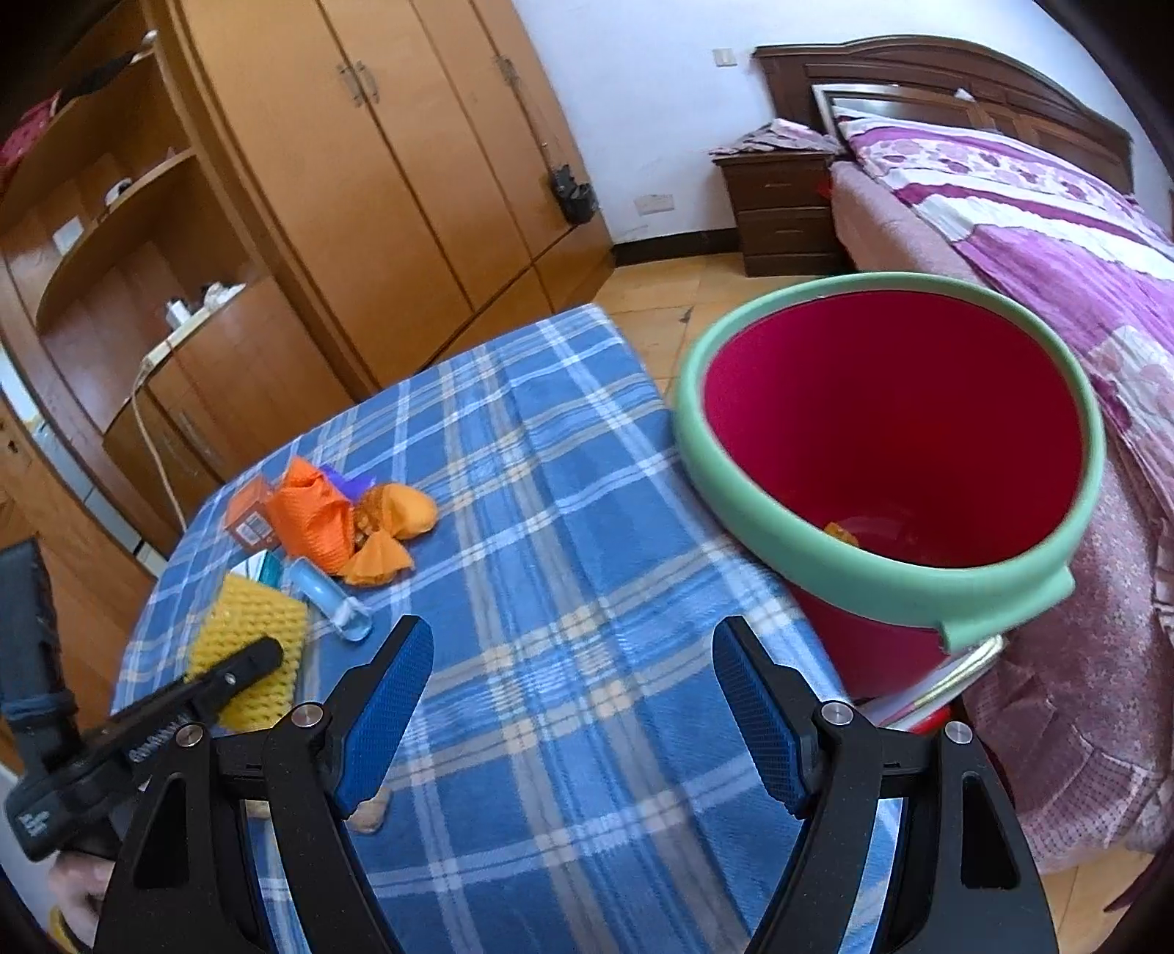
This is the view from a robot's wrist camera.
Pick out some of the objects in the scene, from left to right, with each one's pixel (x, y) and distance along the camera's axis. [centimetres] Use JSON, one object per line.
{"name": "orange cardboard box", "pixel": [246, 520], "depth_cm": 29.1}
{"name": "orange cloth", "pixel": [310, 517], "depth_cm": 23.4}
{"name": "purple plastic bag", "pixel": [353, 489], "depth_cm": 28.9}
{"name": "orange cloth", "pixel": [387, 514], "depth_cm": 25.0}
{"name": "wooden nightstand", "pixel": [780, 200], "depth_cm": 128.6}

